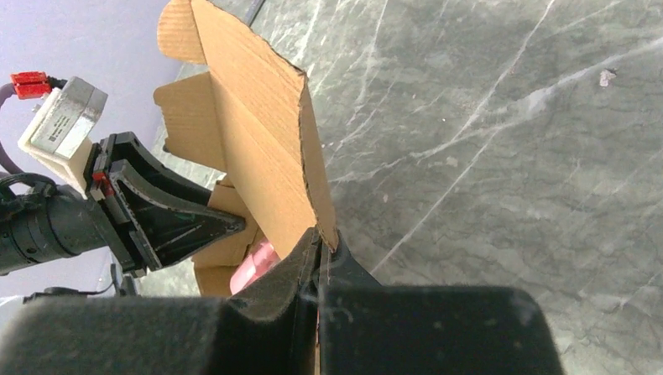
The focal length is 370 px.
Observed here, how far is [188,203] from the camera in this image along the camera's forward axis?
0.959 feet

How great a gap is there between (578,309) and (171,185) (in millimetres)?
301

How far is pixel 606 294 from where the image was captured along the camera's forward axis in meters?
0.152

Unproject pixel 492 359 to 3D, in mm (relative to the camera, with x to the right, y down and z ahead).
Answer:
(13, 14, 29)

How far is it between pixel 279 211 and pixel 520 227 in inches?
5.06

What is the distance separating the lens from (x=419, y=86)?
25.7cm

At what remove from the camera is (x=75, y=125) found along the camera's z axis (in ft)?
0.760

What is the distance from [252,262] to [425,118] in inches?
7.13

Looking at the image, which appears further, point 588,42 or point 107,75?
point 107,75

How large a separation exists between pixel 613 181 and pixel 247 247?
11.02 inches

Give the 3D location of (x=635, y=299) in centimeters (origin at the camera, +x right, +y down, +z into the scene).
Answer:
(12.4, 4.6, 14.4)

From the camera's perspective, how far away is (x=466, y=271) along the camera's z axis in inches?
7.90

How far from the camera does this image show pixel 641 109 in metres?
0.157

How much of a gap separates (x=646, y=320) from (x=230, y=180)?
28.5 cm

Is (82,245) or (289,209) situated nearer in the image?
(289,209)

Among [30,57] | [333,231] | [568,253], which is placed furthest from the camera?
[30,57]

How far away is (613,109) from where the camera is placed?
0.165m

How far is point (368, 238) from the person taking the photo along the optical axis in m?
0.260

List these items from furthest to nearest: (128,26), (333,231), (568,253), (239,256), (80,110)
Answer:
(128,26), (239,256), (80,110), (568,253), (333,231)

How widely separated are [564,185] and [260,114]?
0.506 ft

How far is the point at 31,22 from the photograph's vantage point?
2.048 feet

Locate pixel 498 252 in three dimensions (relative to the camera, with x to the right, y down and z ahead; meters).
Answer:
(0.088, 0.035, 0.190)

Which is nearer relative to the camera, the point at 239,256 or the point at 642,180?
the point at 642,180
